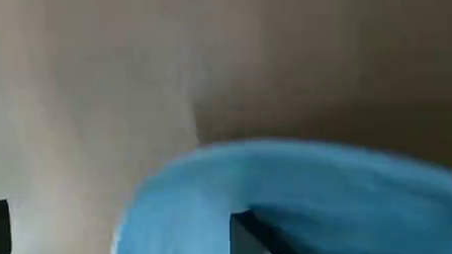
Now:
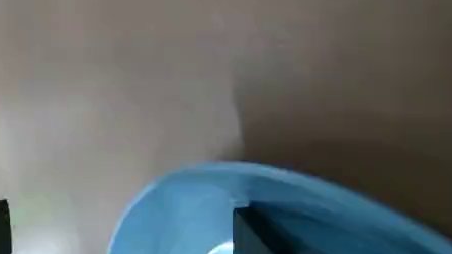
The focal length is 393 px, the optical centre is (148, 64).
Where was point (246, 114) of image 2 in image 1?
out of view
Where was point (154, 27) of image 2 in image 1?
out of view
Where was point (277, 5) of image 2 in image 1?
out of view
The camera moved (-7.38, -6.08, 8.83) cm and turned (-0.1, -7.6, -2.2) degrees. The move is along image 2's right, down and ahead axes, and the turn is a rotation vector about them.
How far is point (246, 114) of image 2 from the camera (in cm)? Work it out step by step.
Same point in image 1: out of view, so can't triangulate
Depth ≈ 12.6 cm
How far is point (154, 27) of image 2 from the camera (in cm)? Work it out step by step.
Same point in image 1: out of view, so can't triangulate
Depth ≈ 15.4 cm
